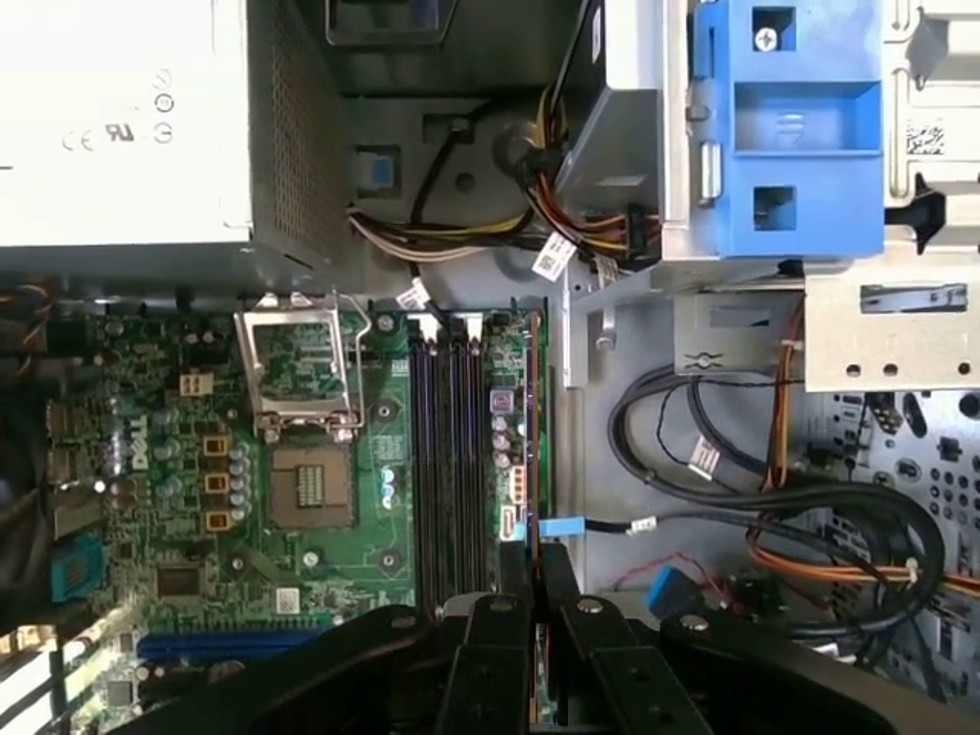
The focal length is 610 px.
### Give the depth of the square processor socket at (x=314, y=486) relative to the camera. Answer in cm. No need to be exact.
It's 30 cm away.

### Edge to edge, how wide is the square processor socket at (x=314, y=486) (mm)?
Around 40 mm across.

